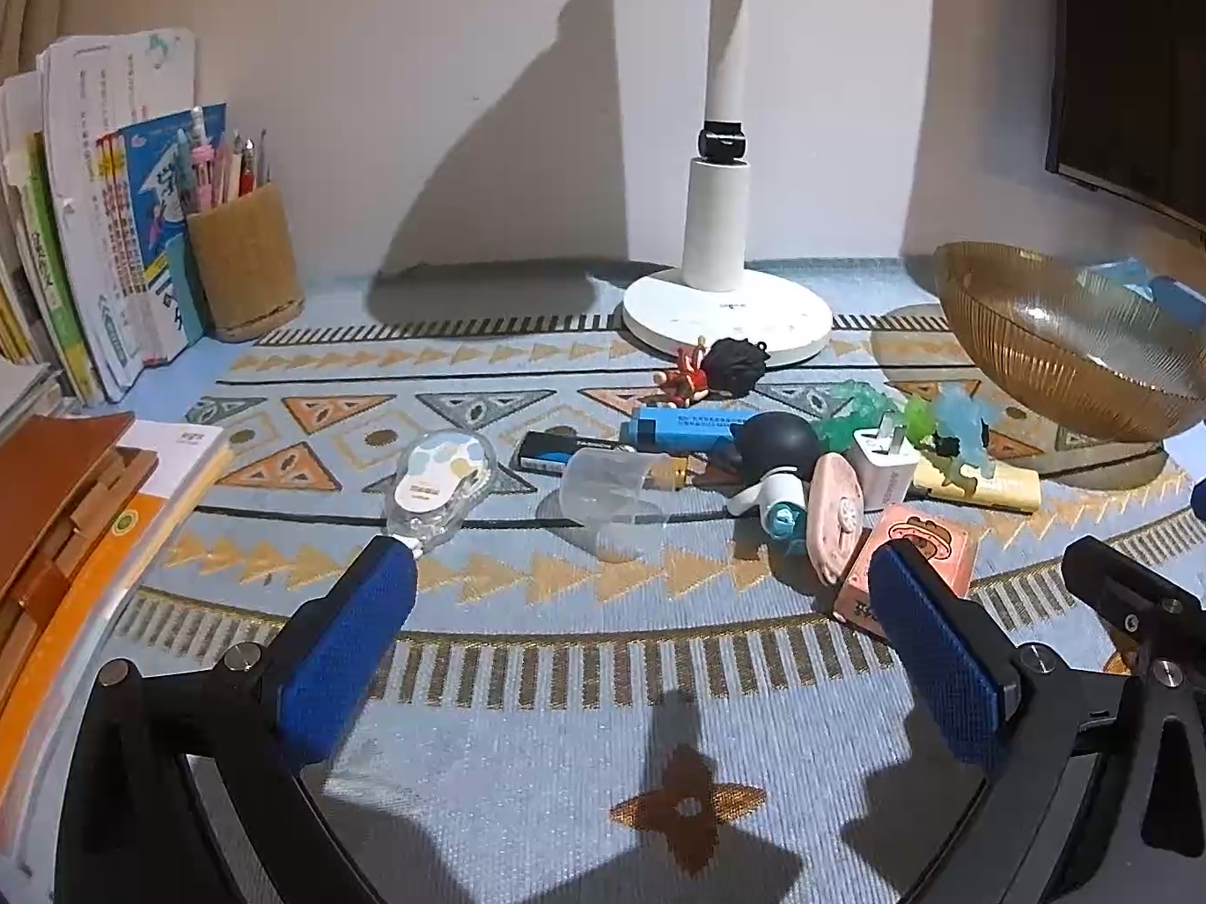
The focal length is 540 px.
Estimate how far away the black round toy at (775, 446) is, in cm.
24.1
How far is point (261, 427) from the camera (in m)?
0.273
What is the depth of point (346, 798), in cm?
11.1
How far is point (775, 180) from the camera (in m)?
0.448
